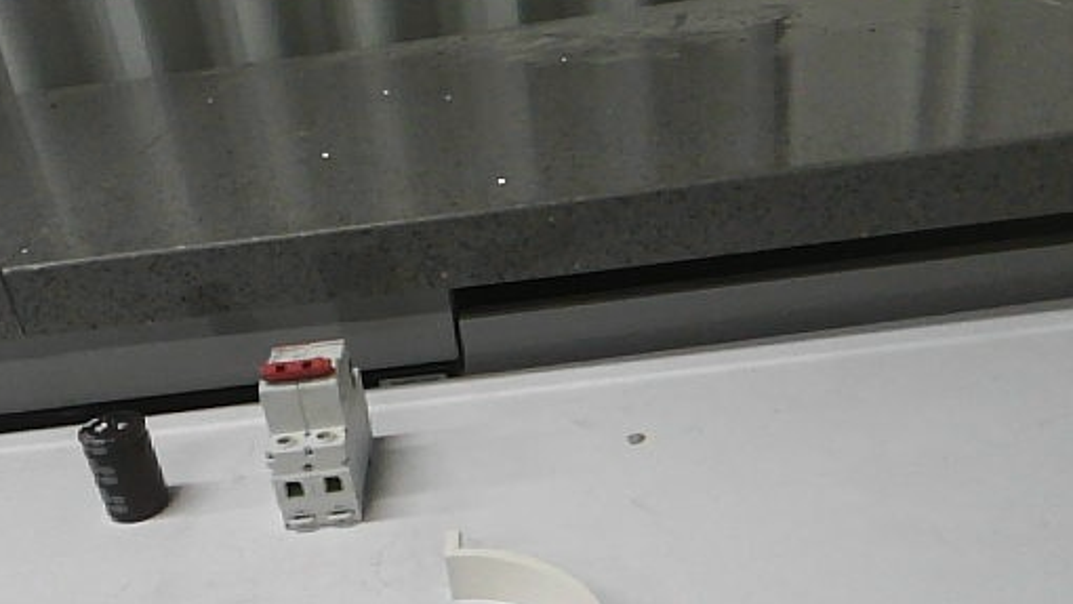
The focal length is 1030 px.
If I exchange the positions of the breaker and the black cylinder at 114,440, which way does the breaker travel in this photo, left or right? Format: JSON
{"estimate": "left"}
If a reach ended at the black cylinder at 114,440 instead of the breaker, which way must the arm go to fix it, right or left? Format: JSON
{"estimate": "right"}
